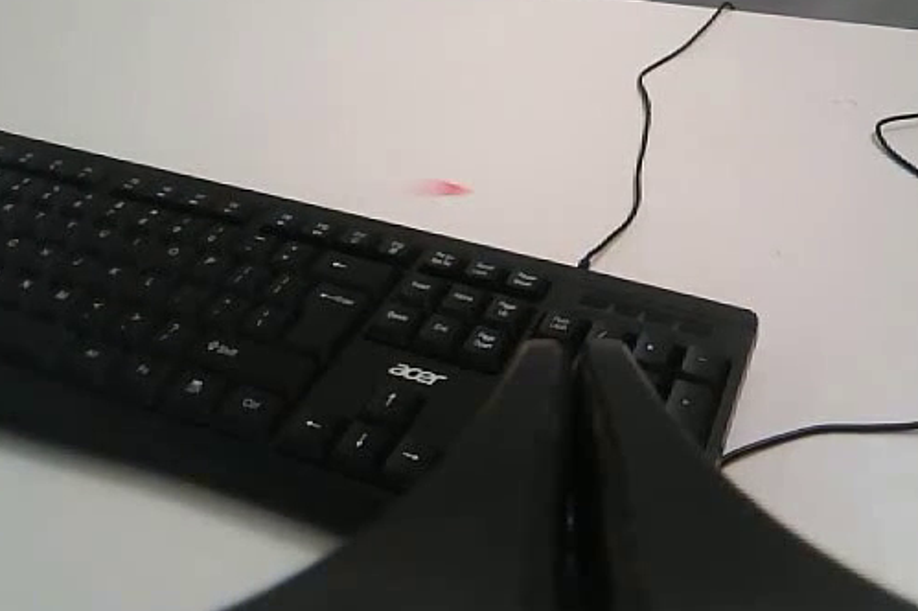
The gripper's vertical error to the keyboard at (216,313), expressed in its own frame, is 94 mm down.
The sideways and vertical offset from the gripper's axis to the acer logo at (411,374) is 55 mm to the left and 104 mm down.
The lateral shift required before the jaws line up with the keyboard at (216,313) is 135 mm to the left.
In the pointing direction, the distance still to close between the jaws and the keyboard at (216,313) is 223 mm.
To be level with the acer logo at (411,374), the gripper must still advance 192 mm.
